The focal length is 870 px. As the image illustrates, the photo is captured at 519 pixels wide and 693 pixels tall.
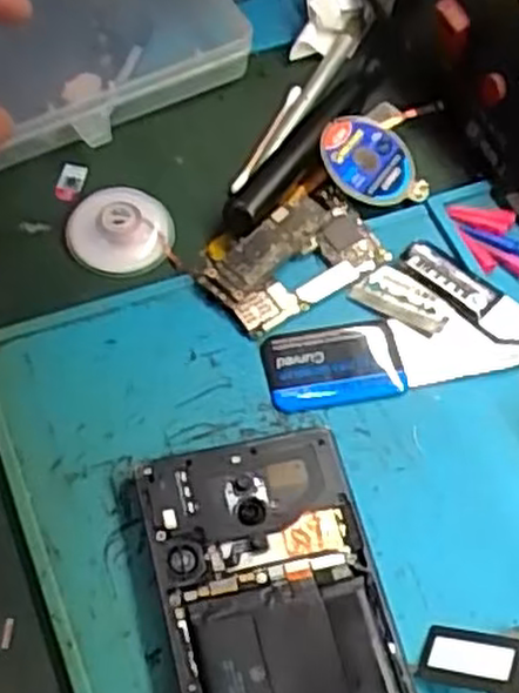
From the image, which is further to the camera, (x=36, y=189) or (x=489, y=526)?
(x=36, y=189)

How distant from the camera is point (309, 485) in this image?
316 millimetres

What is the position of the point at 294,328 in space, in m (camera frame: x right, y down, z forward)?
(0.014, -0.007, 0.357)

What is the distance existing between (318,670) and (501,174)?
0.229m

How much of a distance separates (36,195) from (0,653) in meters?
0.196

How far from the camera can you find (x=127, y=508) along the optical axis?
315 millimetres

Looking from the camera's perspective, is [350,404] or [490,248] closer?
[350,404]

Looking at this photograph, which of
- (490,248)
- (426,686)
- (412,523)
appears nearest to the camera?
(426,686)

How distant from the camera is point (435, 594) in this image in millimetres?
310

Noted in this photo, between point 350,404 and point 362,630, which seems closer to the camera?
point 362,630

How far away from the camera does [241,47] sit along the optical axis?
1.326 ft

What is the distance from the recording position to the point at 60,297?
365mm

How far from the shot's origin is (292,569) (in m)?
0.301

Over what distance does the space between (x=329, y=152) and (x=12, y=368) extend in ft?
0.537

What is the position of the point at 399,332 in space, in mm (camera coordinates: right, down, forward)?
(57, -5, 358)

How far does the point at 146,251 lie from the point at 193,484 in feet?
0.358

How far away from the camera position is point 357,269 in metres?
0.372

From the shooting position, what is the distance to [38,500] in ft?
1.031

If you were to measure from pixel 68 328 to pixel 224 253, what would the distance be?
0.072 meters

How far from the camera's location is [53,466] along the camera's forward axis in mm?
321

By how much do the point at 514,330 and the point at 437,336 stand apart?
3.1 cm

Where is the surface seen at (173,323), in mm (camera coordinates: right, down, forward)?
(-35, -9, 355)

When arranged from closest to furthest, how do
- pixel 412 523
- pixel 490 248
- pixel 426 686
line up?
pixel 426 686
pixel 412 523
pixel 490 248
